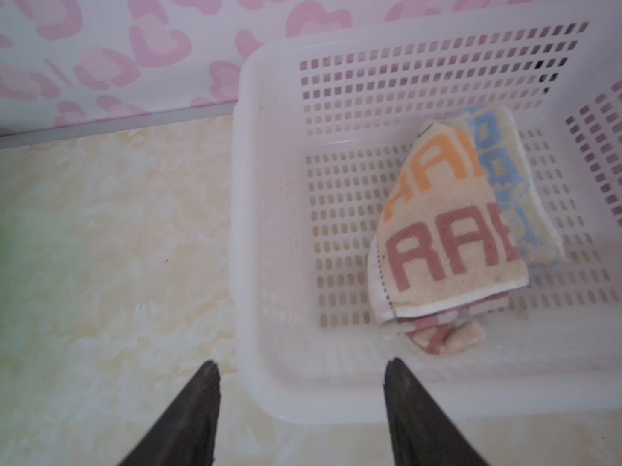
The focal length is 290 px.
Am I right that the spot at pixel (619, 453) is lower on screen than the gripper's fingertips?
yes
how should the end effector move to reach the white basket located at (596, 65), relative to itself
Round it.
11 inches to the right, 3 inches up, 9 inches forward
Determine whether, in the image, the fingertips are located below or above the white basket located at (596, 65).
below
